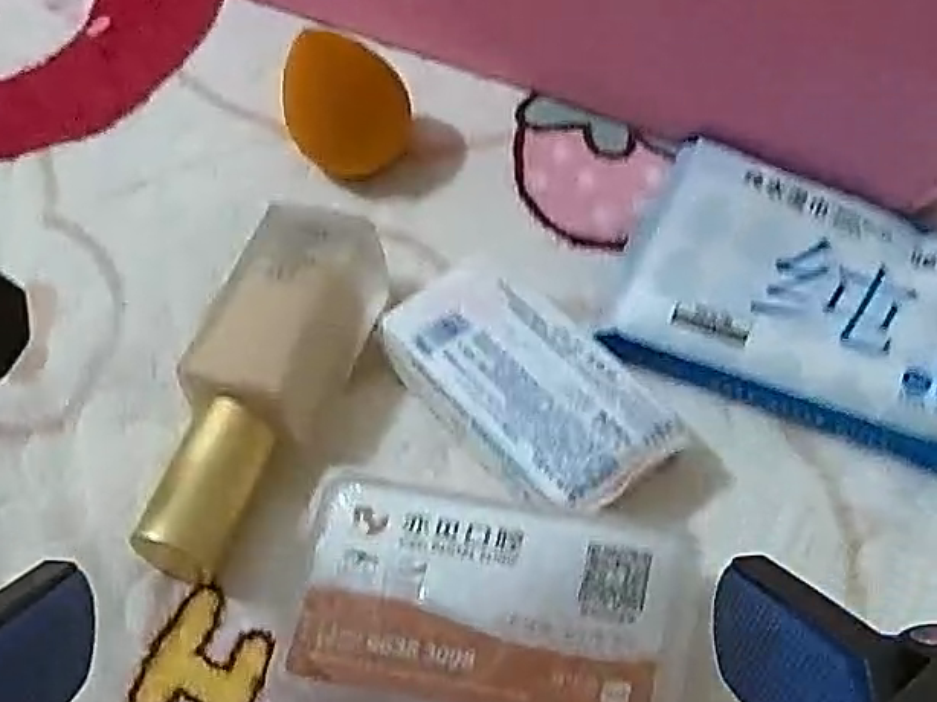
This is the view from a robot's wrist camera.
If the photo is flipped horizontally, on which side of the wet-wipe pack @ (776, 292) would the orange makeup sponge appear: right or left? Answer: right
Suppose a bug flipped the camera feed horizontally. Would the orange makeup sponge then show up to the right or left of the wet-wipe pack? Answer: right
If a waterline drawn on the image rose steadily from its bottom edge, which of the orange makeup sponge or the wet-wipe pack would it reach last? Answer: the orange makeup sponge
